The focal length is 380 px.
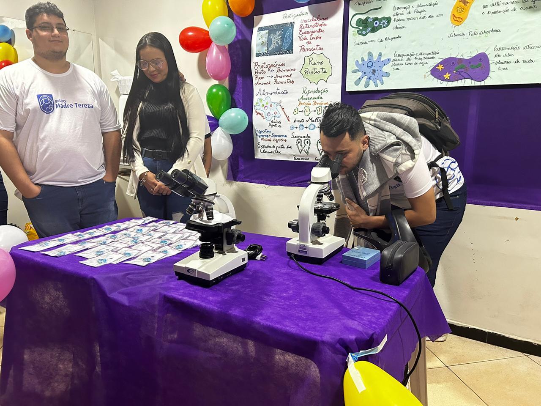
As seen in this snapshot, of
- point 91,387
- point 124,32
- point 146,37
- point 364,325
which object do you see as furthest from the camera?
point 124,32

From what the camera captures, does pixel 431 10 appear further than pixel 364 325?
Yes

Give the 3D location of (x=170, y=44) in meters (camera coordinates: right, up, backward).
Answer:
(-0.69, 1.09, -2.63)

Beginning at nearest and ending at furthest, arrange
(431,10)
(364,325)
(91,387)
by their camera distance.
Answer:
(364,325) < (91,387) < (431,10)

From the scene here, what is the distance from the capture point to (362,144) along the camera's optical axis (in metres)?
1.52

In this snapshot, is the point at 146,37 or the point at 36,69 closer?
the point at 36,69

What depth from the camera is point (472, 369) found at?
1.96 meters

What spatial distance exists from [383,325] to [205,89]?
2.38 meters

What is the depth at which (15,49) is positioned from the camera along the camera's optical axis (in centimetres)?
240

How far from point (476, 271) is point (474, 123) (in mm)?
825

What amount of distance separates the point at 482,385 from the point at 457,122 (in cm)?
134

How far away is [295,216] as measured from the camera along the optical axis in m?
2.68

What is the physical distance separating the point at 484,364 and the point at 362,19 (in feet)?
6.66

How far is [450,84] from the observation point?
2.04m

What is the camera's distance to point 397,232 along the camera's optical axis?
144 cm

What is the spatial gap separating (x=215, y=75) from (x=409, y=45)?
4.19 ft

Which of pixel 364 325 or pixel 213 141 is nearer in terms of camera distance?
pixel 364 325

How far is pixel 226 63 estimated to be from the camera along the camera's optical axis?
8.64ft

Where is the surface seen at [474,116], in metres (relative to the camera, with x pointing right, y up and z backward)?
(1.09, 0.46, -2.03)

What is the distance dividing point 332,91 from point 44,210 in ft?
6.00

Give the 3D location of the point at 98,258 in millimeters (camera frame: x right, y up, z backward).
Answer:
(-631, -204, -1399)

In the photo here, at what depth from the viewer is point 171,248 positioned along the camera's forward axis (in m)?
1.52

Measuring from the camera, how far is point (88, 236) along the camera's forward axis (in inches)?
66.5
